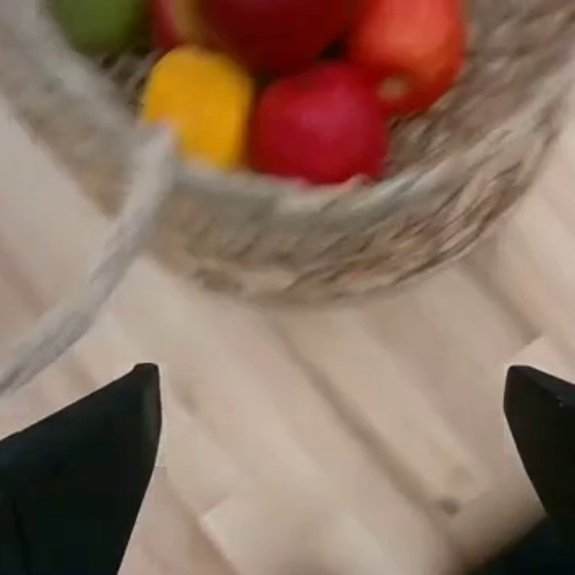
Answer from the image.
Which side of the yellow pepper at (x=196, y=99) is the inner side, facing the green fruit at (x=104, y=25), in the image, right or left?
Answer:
Left.
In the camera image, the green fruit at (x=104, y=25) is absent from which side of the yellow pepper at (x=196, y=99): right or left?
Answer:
Right.
